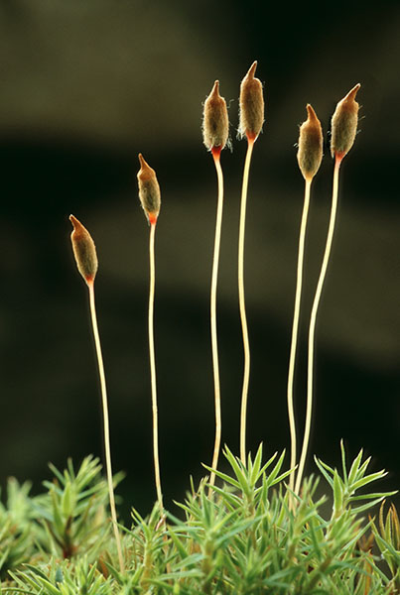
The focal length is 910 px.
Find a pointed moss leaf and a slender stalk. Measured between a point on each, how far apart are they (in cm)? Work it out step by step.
Pointed moss leaf: pixel (238, 471), depth ≈ 9.4 cm
Slender stalk: pixel (212, 313), depth ≈ 9.8 cm
Offset across the image ≈ 1.6 cm
Depth offset = 9.8 - 9.4 = 0.4 cm
Distance = √(offset across the image² + depth offset²) = √(1.6² + 0.4²) = 1.6 cm
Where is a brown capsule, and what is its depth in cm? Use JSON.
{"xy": [251, 105], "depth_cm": 9.2}
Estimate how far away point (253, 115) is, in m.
0.093
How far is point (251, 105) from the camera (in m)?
0.092
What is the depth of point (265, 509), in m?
0.094
